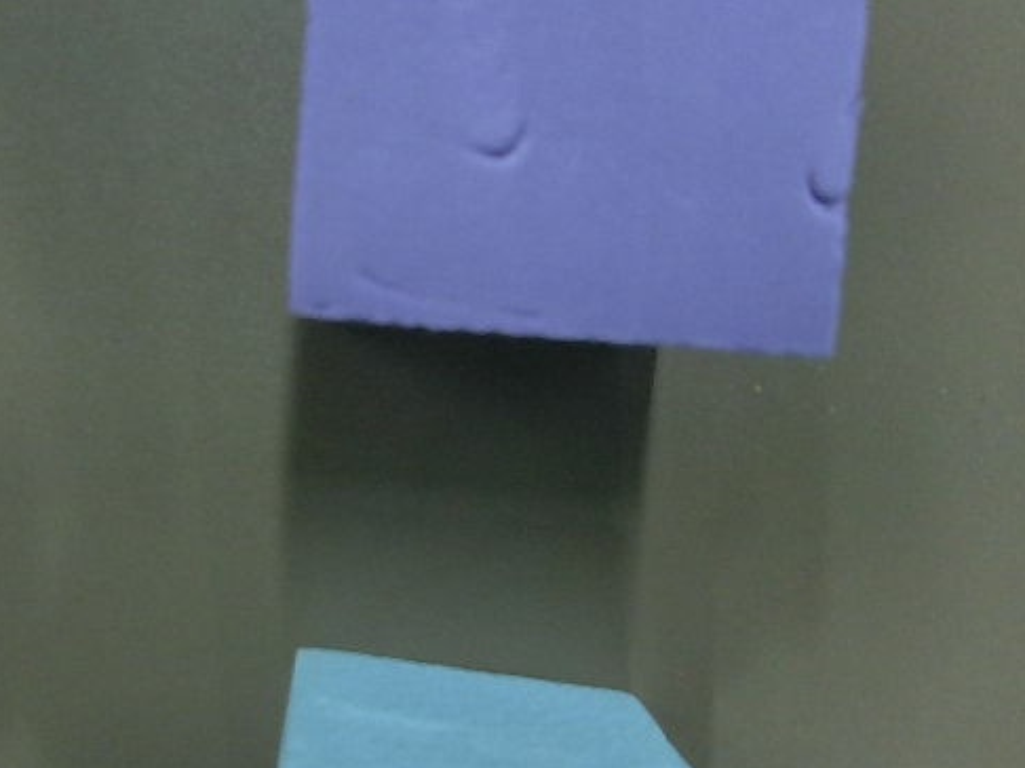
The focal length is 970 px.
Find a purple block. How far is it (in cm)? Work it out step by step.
Position in the image: (583, 106)
Endpoints: (305, 90), (856, 127)
Span in pixels = sqrt((856 - 305)^2 + (127 - 90)^2) = 552 px
Physical span: about 5.9 cm
Depth = focal length * physical span / span in pixels = 970 * 5.9 / 552 = 10.4 cm
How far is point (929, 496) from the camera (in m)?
0.170
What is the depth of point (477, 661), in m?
0.168
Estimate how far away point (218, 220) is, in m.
0.159
